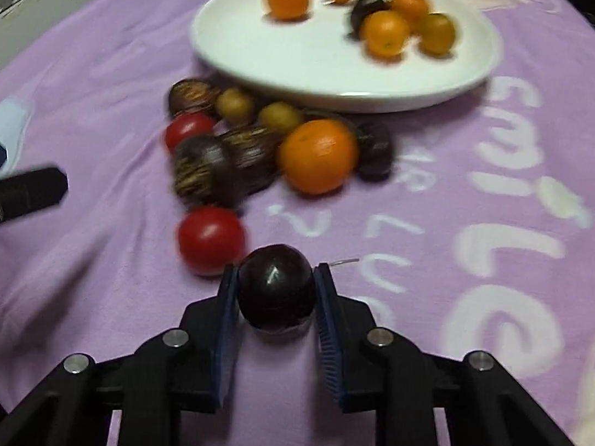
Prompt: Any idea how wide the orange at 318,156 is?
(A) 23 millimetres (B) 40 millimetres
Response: B

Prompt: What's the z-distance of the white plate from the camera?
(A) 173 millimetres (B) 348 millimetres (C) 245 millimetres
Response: C

